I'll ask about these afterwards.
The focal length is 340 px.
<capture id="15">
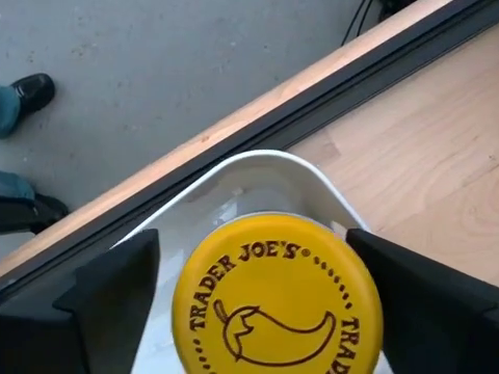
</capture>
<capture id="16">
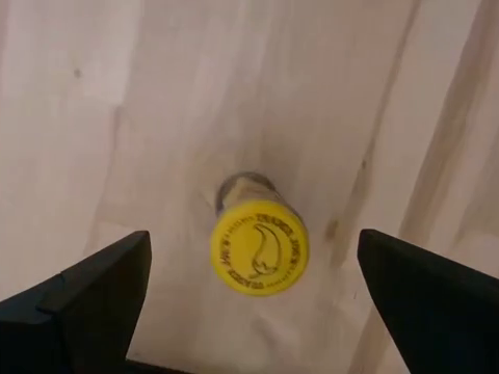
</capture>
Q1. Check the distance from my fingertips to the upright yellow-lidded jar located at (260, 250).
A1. approx. 0.051 m

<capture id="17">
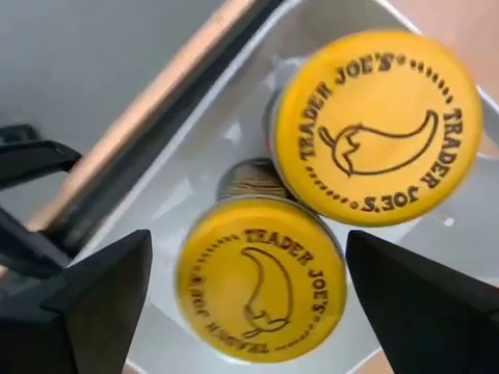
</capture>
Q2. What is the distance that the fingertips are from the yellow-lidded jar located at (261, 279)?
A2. approx. 0.021 m

